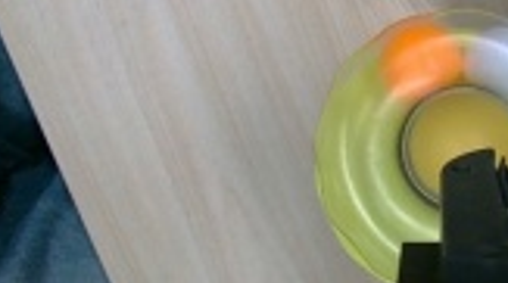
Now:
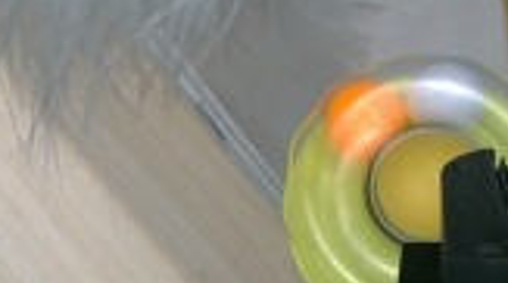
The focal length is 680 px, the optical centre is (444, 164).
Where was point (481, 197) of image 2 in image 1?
on the gripper
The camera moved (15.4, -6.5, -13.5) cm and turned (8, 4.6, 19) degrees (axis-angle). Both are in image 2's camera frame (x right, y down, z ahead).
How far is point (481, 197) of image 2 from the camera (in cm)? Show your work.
Same point in image 1: it moves with the camera, so can't triangulate
Depth by eye ≈ 10.3 cm
